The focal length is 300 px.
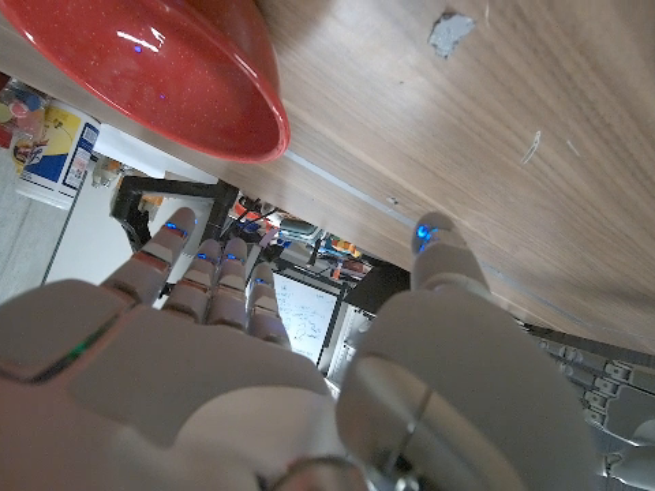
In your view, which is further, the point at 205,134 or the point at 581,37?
the point at 205,134

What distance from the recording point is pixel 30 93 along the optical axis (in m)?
0.545

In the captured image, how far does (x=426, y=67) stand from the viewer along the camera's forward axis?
176 mm

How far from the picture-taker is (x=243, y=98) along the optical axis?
0.214 metres

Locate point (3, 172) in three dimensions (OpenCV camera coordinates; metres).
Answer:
(-0.999, -0.209, 0.806)

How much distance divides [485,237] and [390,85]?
27.1cm

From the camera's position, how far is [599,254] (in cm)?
34.7

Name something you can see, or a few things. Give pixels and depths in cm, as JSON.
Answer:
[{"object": "bowl", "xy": [152, 68], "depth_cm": 20.7}]

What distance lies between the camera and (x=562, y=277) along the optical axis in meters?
0.454

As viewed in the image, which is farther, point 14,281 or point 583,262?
point 14,281

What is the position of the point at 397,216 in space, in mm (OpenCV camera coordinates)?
(90, -36, 426)

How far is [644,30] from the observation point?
0.441 feet

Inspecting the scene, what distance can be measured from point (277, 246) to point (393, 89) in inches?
64.26

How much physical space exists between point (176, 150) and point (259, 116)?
0.312 metres

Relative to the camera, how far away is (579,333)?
0.847 metres

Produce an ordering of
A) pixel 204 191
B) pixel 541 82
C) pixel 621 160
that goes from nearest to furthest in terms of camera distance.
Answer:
pixel 541 82 < pixel 621 160 < pixel 204 191

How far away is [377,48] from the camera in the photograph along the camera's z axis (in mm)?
173

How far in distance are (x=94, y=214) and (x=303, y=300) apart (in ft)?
5.427
